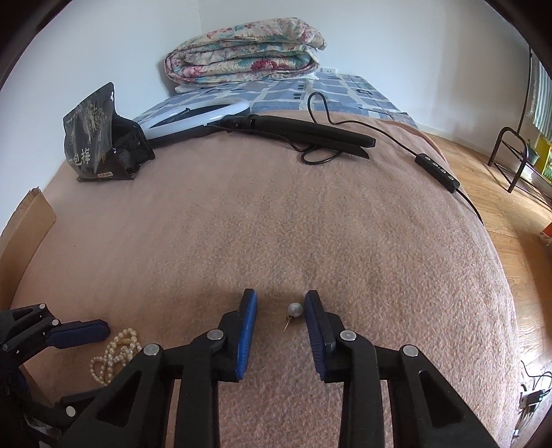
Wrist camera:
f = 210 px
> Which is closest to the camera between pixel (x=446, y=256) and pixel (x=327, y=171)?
Pretty sure it's pixel (x=446, y=256).
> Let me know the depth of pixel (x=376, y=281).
I'd say 0.127 m.
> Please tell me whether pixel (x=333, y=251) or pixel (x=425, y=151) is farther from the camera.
Pixel (x=425, y=151) is further.
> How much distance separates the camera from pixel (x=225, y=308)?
Roughly 0.122 m.
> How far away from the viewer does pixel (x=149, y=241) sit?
Maybe 0.162 m.
